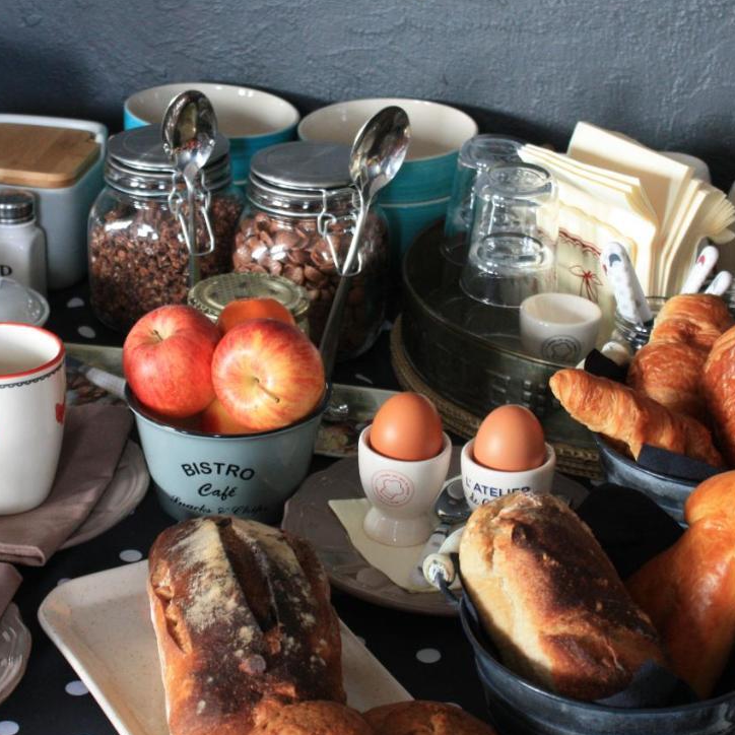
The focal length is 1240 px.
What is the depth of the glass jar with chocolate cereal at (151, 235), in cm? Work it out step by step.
Opposite edges: (124, 130), (124, 333)
Real span ≈ 18.8 cm
Span in pixels = 333 - 130 = 203 px
Depth = focal length * real span / span in pixels = 1240 * 18.8 / 203 = 114.8 cm
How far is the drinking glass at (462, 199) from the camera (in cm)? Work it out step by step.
Opposite edges: (510, 138), (445, 255)
Real span ≈ 13.2 cm
Span in pixels = sqrt((510 - 445)^2 + (255 - 138)^2) = 134 px
Depth = focal length * real span / span in pixels = 1240 * 13.2 / 134 = 122.1 cm
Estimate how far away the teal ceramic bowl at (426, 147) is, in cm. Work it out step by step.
Opposite edges: (298, 132), (477, 132)
Real span ≈ 19.5 cm
Span in pixels = 477 - 298 = 179 px
Depth = focal length * real span / span in pixels = 1240 * 19.5 / 179 = 135.1 cm
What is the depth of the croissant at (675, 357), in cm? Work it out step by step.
Opposite edges: (701, 293), (666, 407)
Real span ≈ 8.2 cm
Span in pixels = sqrt((701 - 666)^2 + (407 - 293)^2) = 119 px
Depth = focal length * real span / span in pixels = 1240 * 8.2 / 119 = 85.4 cm
